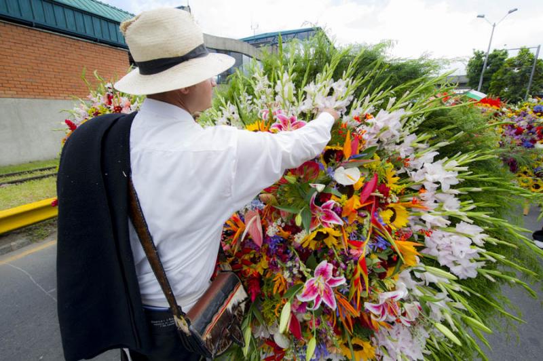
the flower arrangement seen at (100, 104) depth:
82.8 inches
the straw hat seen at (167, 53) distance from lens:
35.9 inches
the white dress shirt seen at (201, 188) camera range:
34.7 inches
